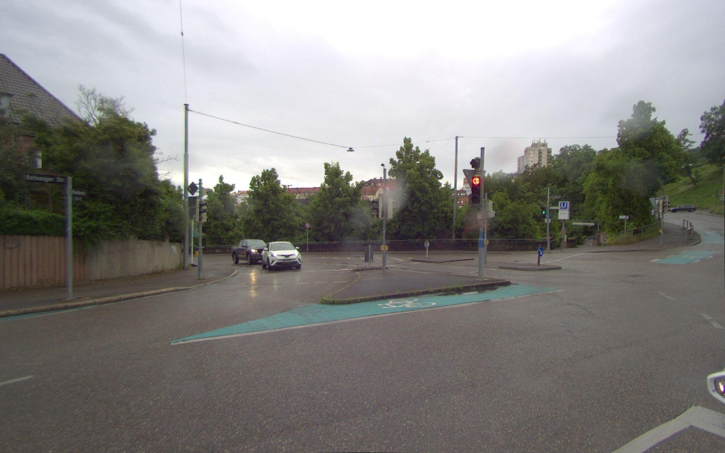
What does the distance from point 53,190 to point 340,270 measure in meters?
15.1

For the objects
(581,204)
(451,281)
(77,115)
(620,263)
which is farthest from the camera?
(581,204)

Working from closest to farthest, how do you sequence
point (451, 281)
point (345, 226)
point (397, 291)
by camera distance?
point (397, 291)
point (451, 281)
point (345, 226)

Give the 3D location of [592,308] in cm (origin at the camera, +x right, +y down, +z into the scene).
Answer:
(444, 150, 726)

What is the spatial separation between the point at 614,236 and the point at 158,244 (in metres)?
31.0

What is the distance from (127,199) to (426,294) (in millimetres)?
12414

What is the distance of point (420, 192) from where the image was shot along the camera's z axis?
3312 cm

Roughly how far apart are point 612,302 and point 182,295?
10247mm

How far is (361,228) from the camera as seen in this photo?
39486 millimetres

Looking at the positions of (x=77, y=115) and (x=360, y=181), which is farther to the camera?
(x=360, y=181)

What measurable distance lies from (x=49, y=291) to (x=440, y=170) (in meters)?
29.8

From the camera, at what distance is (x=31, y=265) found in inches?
458

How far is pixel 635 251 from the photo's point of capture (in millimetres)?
20834

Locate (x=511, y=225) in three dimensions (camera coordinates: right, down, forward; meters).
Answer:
(11.60, -0.31, 29.60)

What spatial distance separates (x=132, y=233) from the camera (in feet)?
50.6

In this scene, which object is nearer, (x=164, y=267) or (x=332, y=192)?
(x=164, y=267)

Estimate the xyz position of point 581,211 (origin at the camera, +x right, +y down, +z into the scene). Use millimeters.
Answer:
(39043, -3082, 67187)

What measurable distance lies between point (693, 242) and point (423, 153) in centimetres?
2155

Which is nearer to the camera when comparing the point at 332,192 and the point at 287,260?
the point at 287,260

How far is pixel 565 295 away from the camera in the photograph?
886 centimetres

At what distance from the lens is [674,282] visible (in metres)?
10.4

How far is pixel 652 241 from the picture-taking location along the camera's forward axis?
2710 centimetres

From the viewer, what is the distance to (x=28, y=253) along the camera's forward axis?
11.5 m
